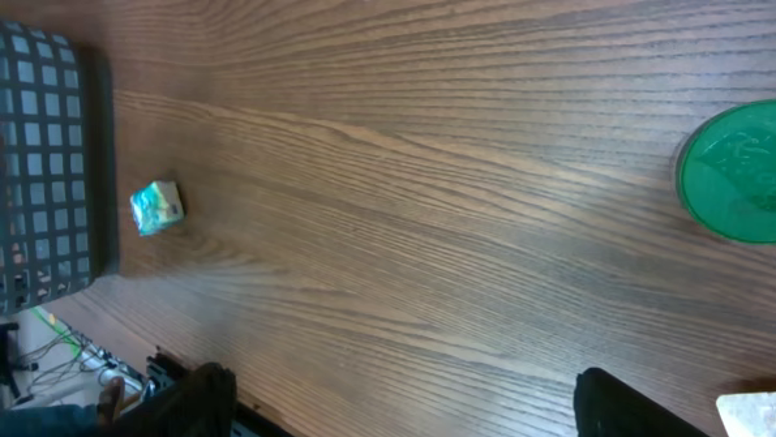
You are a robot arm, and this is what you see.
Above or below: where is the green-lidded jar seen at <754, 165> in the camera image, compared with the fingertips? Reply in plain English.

The green-lidded jar seen at <754, 165> appears above the fingertips in the camera image.

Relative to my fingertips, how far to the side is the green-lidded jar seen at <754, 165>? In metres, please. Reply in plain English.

Lining my fingers up with the green-lidded jar seen at <754, 165> takes a sideways move of 0.154 m to the right.

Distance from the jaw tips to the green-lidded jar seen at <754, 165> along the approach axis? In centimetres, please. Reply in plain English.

Measured along the approach axis, the fingertips are short of the green-lidded jar seen at <754, 165> by 11.5 cm.

